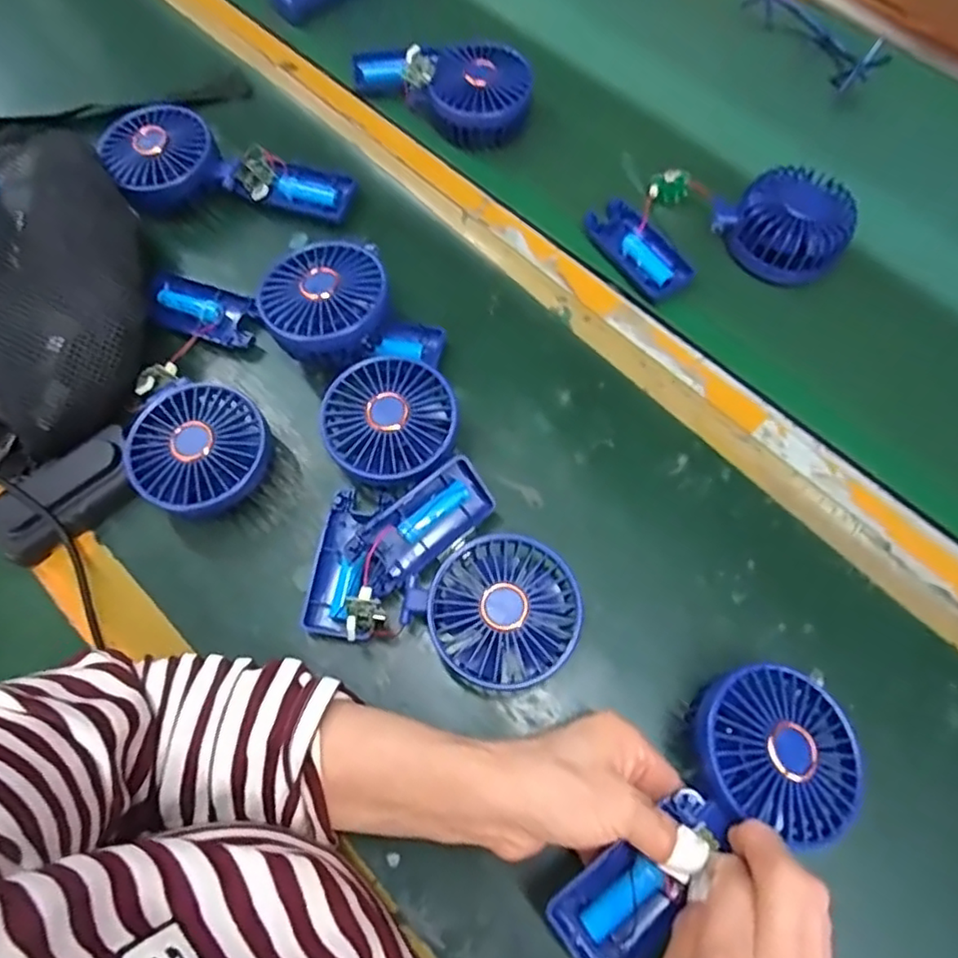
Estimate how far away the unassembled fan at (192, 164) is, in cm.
51.3
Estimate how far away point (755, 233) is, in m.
0.47
